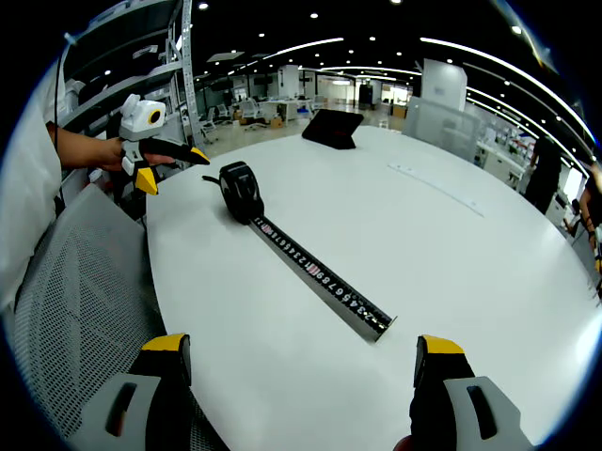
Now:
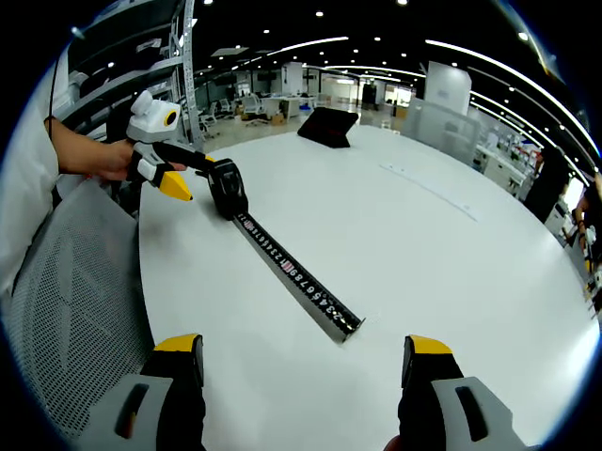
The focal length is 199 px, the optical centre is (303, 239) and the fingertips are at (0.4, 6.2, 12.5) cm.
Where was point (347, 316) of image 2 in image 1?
[377, 315]
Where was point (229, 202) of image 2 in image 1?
[245, 206]
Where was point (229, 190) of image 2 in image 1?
[246, 194]
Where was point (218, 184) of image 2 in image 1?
[233, 188]
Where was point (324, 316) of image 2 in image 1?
[356, 316]
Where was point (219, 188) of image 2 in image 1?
[234, 192]
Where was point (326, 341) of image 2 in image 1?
[357, 341]
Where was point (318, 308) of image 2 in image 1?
[349, 309]
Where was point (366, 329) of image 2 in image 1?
[395, 327]
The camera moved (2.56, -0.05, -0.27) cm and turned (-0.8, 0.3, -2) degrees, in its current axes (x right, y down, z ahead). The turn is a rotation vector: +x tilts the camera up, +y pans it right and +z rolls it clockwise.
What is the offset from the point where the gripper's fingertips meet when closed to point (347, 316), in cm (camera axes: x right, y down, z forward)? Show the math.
Same point in image 1: (377, 315)
Lens distortion: too large to triangulate
Estimated depth ≈ 17.3 cm
Right of the camera ≈ 4.0 cm
Down from the camera ≈ 7.2 cm
Offset = (right, down, depth) − fingertips = (4.0, 7.2, 17.3) − (0.4, 6.2, 12.5) = (3.6, 1.0, 4.8) cm
Is that point where the fingertips would close? no
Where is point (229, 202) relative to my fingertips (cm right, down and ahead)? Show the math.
Same point in image 1: (245, 206)
Lens distortion: too large to triangulate
Estimated depth ≈ 28.2 cm
Right of the camera ≈ -11.1 cm
Down from the camera ≈ -5.5 cm
Offset = (right, down, depth) − fingertips = (-11.1, -5.5, 28.2) − (0.4, 6.2, 12.5) = (-11.5, -11.7, 15.7) cm
Is that point where the fingertips would close? no
